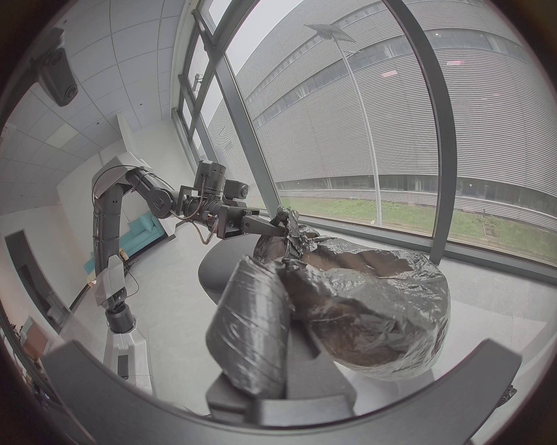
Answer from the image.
> Say how far the spot at pixel x=341, y=167 is from the spot at pixel x=406, y=192.
(a) 16.5 in
(b) 32.9 in
(c) 8.3 in
(d) 65.7 in
a
> From the camera, how far is the spot at pixel x=182, y=146?
(a) 66.3 in
(b) 129.6 in
b
> For this image, determine the depth of the spot at pixel x=241, y=108.
(a) 48.6 in
(b) 94.0 in
a
> I'd like to know the distance between the spot at pixel x=182, y=146 and the spot at pixel x=336, y=221.
(a) 80.2 in
(b) 165.2 in
(c) 701.9 in
(d) 340.6 in
b
